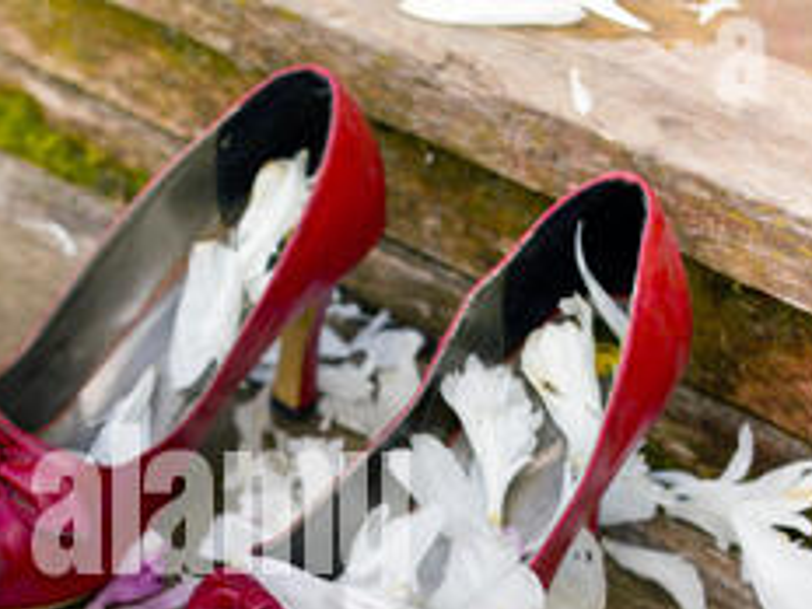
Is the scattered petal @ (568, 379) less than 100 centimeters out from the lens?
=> Yes
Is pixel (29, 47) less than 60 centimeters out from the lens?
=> No
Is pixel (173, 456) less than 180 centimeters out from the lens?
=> Yes
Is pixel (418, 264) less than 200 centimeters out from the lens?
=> Yes
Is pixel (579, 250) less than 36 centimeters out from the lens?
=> No
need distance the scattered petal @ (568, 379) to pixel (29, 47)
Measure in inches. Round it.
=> 14
